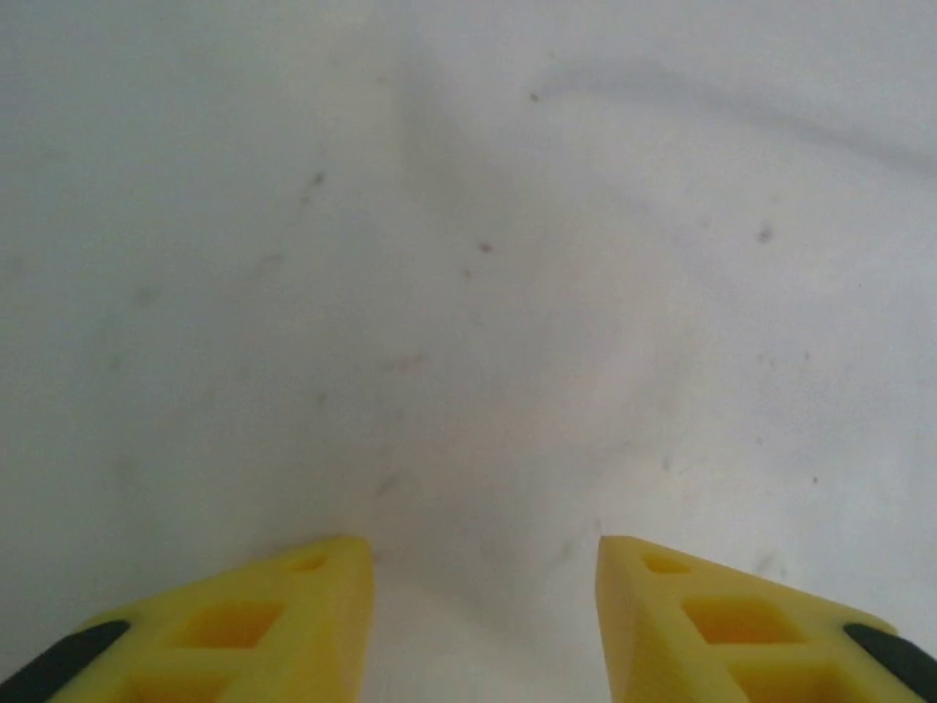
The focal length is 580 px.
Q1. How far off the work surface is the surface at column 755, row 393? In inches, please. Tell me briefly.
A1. Its height is 0.0 inches.

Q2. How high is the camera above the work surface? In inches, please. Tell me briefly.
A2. It's 3.9 inches up.

